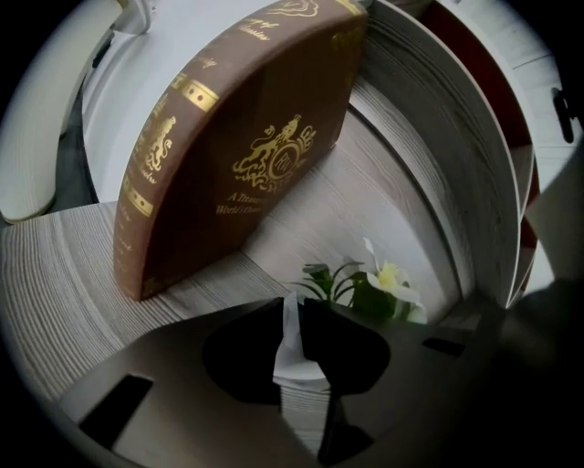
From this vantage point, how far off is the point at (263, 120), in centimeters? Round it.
5 cm.
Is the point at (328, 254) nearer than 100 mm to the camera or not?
No.
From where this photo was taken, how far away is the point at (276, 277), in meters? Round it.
0.23 m.
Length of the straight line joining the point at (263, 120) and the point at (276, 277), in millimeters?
218 mm.
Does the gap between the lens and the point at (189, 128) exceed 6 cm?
No.
